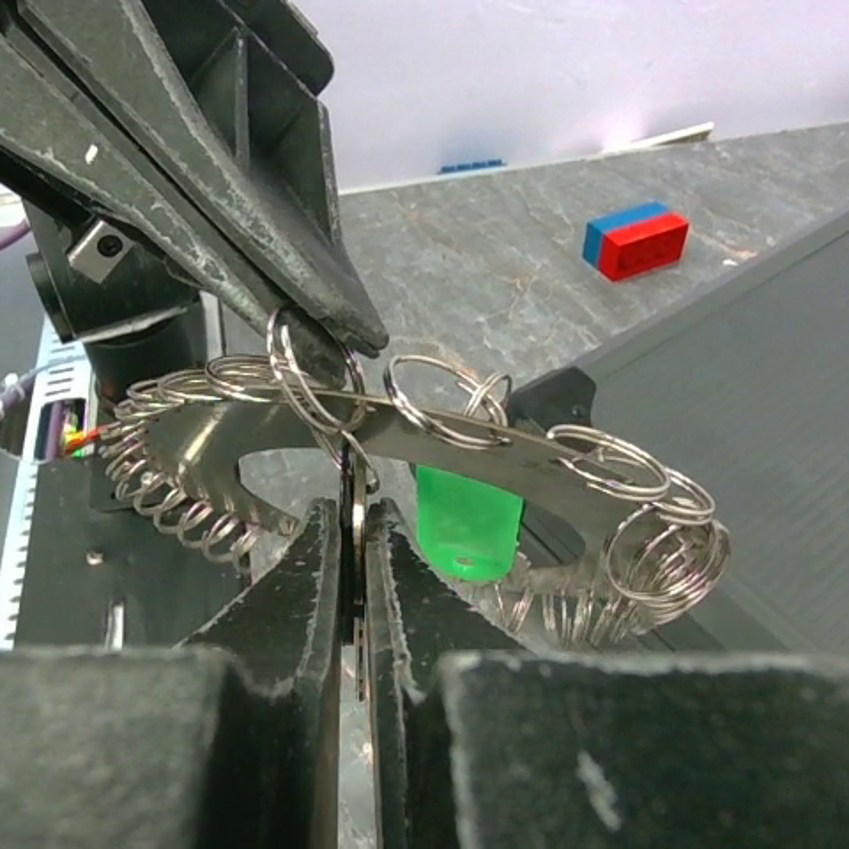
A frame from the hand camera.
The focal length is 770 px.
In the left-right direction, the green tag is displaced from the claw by 22 millimetres to the right.
